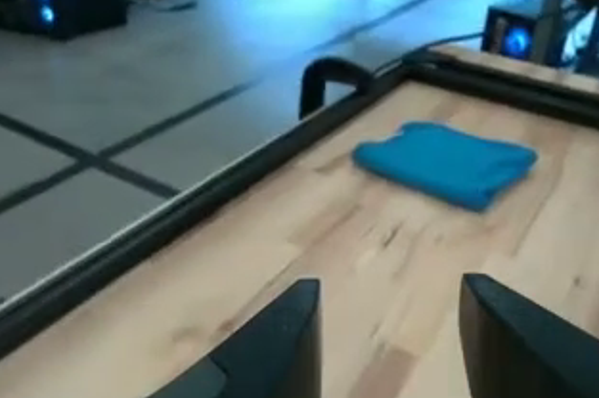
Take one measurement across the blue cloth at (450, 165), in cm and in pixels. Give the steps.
Actual span ~ 15.6 cm
Endpoints: (367, 143), (515, 183)
Apparent span = sqrt((515 - 367)**2 + (183 - 143)**2) = 153 px
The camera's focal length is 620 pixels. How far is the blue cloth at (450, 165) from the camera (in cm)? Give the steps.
Depth = focal length * actual span / apparent span = 620 * 15.6 / 153 = 63.2 cm
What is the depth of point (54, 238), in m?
1.797
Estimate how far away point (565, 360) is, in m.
0.072
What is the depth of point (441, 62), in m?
0.893
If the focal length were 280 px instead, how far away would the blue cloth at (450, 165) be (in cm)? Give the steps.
Depth = focal length * actual span / apparent span = 280 * 15.6 / 153 = 28.5 cm
